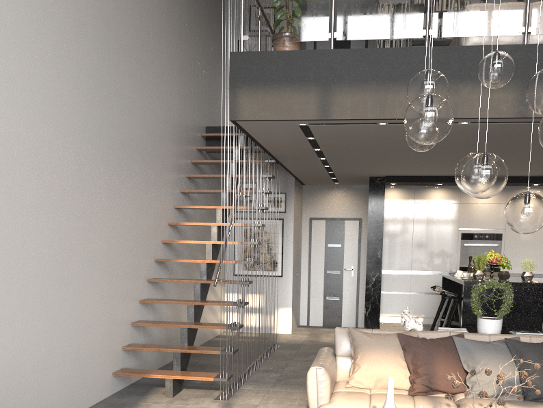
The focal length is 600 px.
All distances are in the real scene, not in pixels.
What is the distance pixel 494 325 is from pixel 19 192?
13.1 ft

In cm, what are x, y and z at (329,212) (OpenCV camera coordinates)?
(108, 17, 1138)

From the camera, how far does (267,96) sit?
5.74 m

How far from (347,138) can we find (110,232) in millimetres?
2636

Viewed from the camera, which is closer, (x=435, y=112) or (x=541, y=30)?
(x=435, y=112)

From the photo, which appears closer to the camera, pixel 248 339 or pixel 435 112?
pixel 435 112

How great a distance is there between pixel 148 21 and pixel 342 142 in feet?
8.23

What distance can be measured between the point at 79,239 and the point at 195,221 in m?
3.48

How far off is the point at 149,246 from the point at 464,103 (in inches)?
144

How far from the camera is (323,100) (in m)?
5.65

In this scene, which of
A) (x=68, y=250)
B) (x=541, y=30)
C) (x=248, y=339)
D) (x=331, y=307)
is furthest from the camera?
(x=331, y=307)

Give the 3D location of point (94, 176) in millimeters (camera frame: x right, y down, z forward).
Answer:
(-1612, -231, 5641)

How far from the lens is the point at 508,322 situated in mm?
6711

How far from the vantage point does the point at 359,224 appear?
1124cm

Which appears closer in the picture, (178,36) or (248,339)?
(178,36)

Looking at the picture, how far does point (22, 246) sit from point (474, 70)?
3980 millimetres

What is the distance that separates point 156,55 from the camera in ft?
24.1

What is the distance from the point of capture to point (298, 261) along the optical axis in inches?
433

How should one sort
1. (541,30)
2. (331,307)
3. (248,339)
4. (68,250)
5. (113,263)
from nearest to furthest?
(68,250) → (541,30) → (113,263) → (248,339) → (331,307)

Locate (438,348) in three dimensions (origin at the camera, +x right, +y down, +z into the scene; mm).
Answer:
(1323, 1131, 4604)

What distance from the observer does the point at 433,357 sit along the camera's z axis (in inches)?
179

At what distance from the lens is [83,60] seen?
5.56 metres

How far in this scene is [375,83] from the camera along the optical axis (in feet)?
18.3
